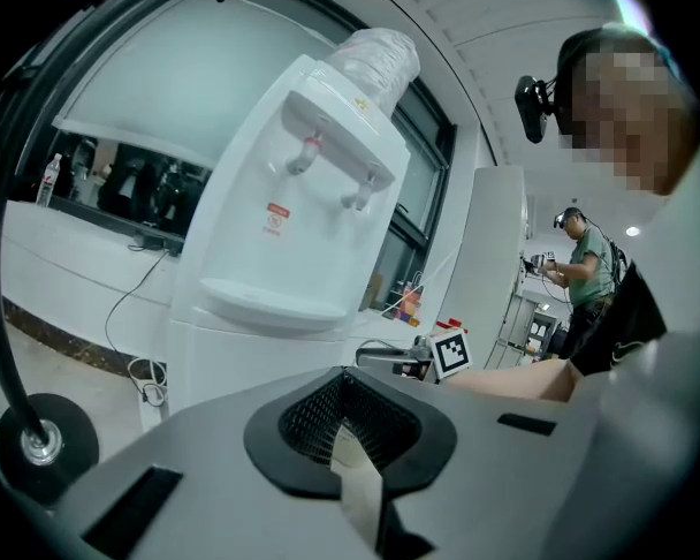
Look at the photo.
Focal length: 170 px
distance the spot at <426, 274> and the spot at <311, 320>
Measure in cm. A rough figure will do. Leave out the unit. 130
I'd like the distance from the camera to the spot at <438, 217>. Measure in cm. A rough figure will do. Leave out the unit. 139
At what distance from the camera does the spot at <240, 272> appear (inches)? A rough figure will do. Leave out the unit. 9
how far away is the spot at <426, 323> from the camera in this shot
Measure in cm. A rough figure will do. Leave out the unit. 123
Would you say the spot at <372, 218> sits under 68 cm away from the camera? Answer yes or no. Yes.
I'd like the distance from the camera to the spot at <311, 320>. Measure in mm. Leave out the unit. 254
